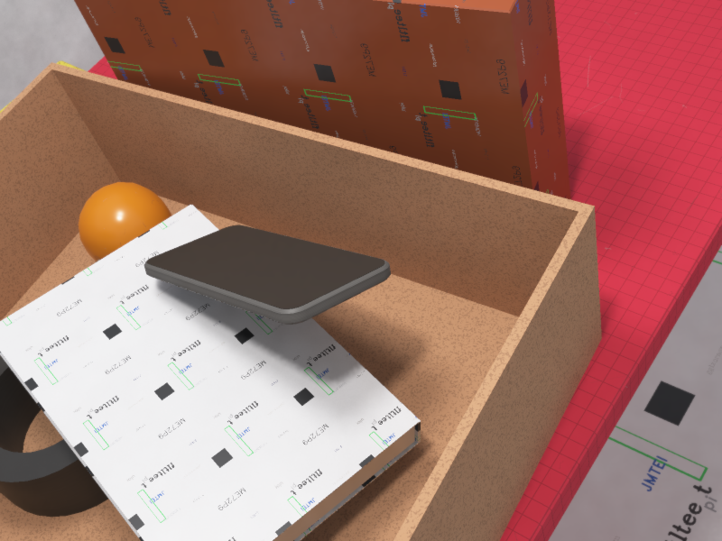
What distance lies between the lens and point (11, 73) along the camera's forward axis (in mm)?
1089

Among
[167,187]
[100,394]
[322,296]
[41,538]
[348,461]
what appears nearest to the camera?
[322,296]

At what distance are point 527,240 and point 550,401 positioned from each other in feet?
0.289

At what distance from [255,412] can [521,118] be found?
214mm

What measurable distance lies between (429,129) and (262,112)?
11.8 centimetres

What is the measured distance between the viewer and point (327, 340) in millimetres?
543

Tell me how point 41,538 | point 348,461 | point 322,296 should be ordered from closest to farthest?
point 322,296
point 348,461
point 41,538

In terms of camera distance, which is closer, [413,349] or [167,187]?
[413,349]

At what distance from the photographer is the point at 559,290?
0.463m

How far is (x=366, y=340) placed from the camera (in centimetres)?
59.9

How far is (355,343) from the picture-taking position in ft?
1.966

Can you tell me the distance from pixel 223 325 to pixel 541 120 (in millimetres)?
218

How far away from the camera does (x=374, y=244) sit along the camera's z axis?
60.8cm

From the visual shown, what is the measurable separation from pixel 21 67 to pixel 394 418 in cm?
78.5

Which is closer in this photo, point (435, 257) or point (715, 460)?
point (435, 257)

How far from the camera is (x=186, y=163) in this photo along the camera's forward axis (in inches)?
25.98

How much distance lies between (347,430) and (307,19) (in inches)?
8.81

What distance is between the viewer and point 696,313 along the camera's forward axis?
1.425 m

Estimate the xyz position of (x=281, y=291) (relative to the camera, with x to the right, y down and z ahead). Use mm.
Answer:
(-40, 11, 476)

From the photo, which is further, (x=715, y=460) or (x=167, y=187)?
(x=715, y=460)

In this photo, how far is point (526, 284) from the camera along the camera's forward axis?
0.550m

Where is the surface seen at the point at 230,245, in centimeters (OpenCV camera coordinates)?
(-7.7, -1.5, 55.6)

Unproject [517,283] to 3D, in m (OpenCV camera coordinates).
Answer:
(0.092, 0.008, 0.555)
